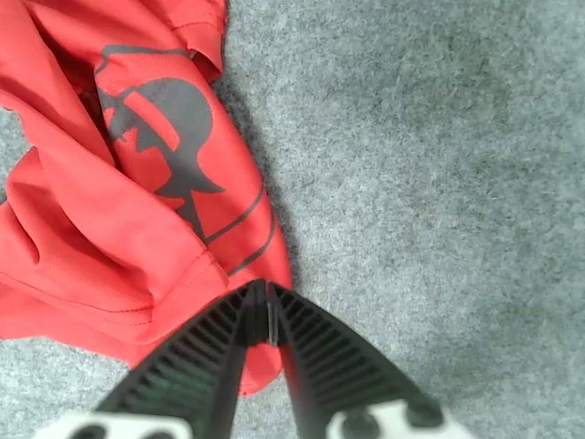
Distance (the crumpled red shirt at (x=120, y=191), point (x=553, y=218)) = 9 inches
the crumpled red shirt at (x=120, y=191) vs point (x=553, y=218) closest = The crumpled red shirt at (x=120, y=191)
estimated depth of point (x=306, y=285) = 9 inches
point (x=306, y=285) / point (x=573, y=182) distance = 6 inches
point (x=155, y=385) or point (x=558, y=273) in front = Point (x=155, y=385)
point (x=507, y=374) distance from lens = 10 inches
